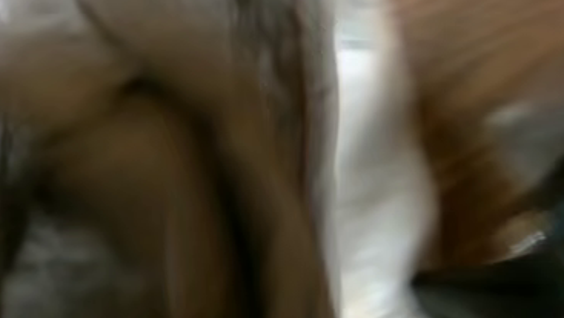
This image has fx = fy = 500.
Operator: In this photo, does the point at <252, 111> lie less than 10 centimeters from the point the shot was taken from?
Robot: no
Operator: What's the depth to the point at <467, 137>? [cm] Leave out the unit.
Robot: 19.1
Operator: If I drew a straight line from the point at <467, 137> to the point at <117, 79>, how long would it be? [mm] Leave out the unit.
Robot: 127
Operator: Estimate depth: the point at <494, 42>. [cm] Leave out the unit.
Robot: 18.8
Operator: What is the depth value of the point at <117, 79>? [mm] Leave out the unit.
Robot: 157
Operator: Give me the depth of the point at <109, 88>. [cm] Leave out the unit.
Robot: 15.7
